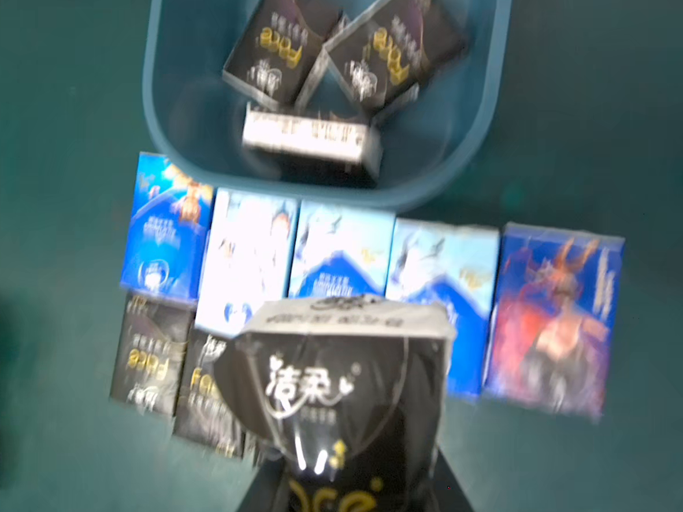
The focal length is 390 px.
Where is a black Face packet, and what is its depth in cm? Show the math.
Pixel: (405, 39)
Endpoints: (363, 13), (423, 85)
Apparent span = sqrt((423 - 363)^2 + (85 - 13)^2) = 94 px
Real span ≈ 4.9 cm
Depth = focal length * real span / apparent span = 390 * 4.9 / 94 = 20.3 cm
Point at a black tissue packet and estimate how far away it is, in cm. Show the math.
Pixel: (270, 65)
Endpoints: (247, 24), (315, 61)
Apparent span = sqrt((315 - 247)^2 + (61 - 24)^2) = 77 px
Real span ≈ 4.5 cm
Depth = focal length * real span / apparent span = 390 * 4.5 / 77 = 22.8 cm
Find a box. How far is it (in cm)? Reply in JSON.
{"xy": [559, 270], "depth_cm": 18.3}
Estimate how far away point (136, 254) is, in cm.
23.3
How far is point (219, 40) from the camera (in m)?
0.222
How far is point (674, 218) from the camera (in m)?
0.196
